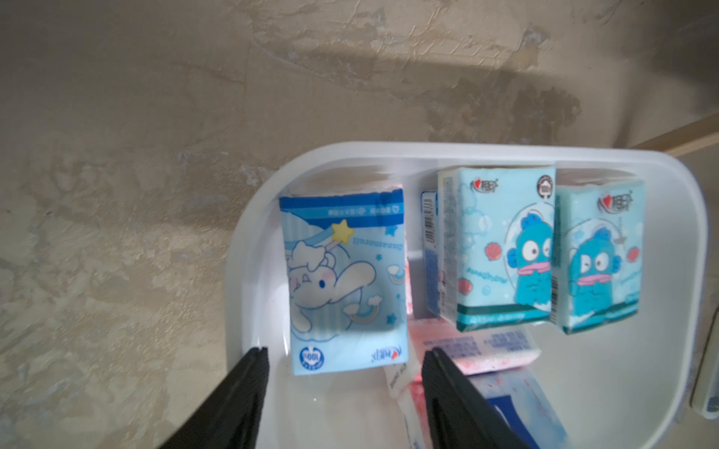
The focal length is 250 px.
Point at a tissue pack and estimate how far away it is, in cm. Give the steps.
Location: (343, 232)
Endpoints: (341, 195), (354, 369)
Size in the image = √((354 - 341)² + (369 - 195)²) = 174 px
Real size ≈ 6.8 cm
Distance from the camera = focal length · real size / size in the image = 250 · 6.8 / 174 = 9.8 cm
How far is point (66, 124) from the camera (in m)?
0.12
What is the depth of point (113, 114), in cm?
12.6
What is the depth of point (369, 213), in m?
0.10
